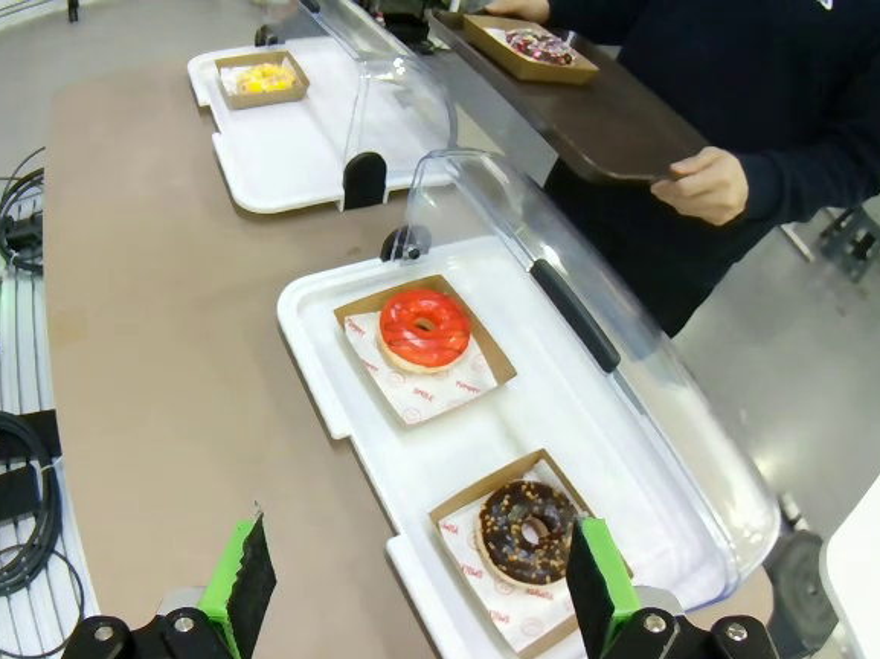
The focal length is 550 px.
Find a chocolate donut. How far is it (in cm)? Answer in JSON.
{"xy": [523, 504], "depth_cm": 44.8}
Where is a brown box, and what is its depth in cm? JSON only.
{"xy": [526, 69], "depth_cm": 55.7}
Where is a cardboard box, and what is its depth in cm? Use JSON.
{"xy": [501, 366], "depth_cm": 53.4}
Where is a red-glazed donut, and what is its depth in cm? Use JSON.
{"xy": [426, 331], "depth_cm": 52.8}
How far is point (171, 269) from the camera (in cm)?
56.5
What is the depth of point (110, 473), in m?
0.43
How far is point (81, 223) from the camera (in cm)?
58.2
